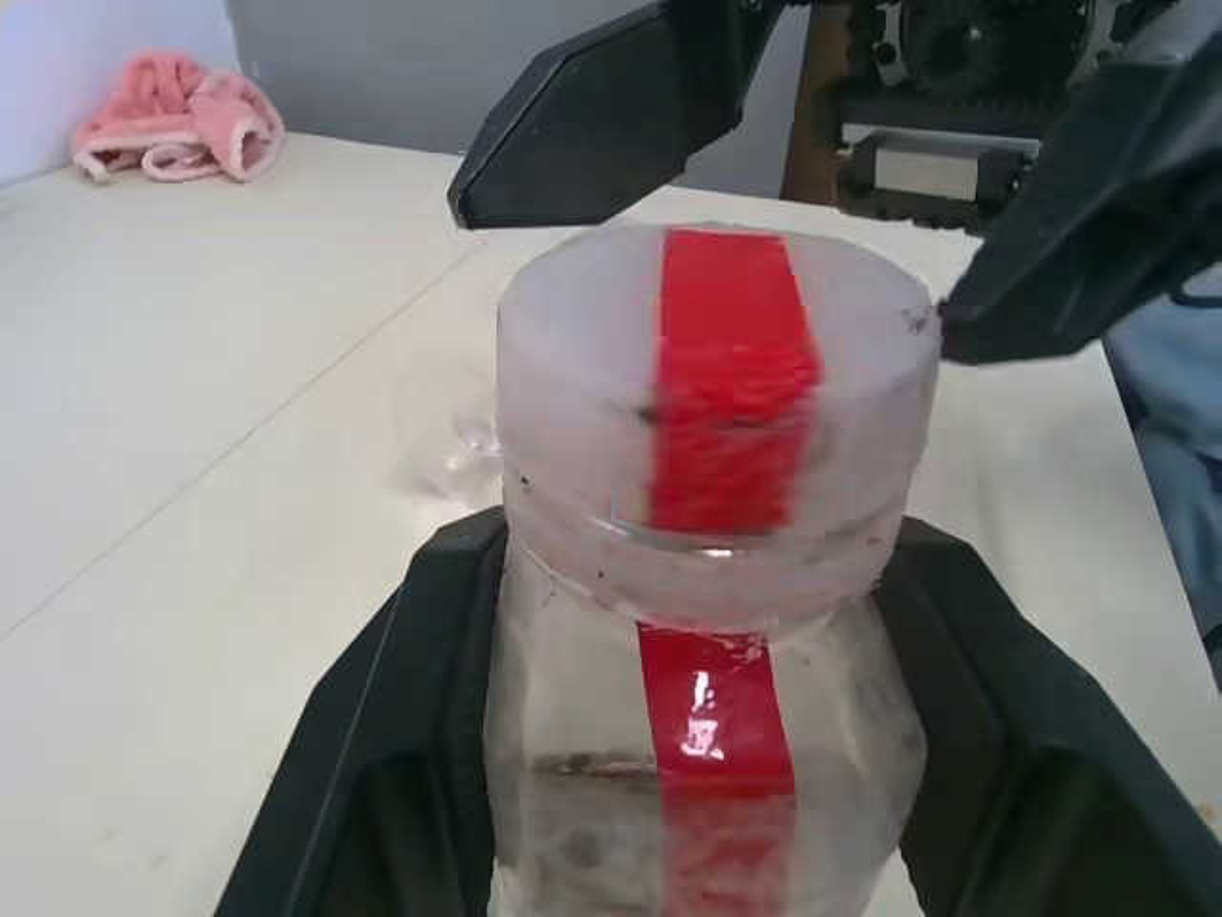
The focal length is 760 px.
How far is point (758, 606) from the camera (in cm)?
6.3
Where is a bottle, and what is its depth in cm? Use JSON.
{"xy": [707, 744], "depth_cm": 6.0}
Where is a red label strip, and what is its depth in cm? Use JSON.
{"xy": [739, 367], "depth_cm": 5.7}
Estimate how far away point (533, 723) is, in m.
0.063
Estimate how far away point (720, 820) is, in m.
0.061
